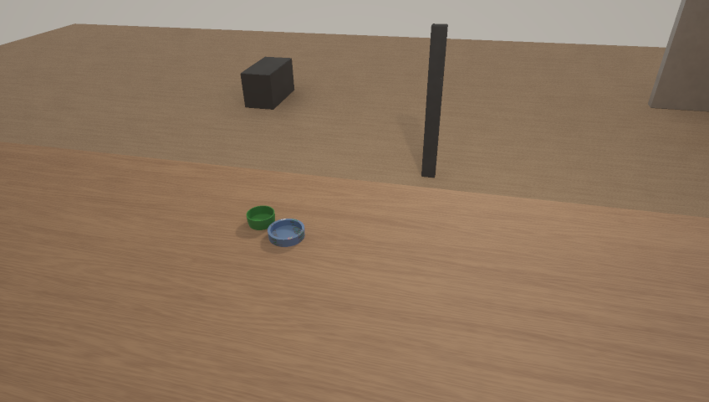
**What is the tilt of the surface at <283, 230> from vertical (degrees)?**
about 88 degrees

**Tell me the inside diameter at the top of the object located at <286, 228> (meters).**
about 0.044m

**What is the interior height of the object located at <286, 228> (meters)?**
about 0.010m

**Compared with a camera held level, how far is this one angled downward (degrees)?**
about 32 degrees

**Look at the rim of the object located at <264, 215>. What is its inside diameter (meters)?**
about 0.038m

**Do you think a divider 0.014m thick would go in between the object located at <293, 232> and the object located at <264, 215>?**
no

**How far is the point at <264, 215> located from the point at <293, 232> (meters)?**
about 0.064m

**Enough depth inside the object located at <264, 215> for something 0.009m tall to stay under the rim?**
yes

